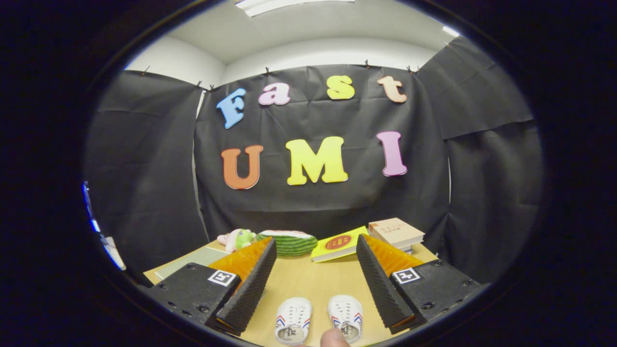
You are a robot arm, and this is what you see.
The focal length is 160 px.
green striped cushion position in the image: (288, 242)
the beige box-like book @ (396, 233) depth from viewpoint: 0.535 m
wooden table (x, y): (308, 282)
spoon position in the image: not visible
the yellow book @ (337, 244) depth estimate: 0.615 m
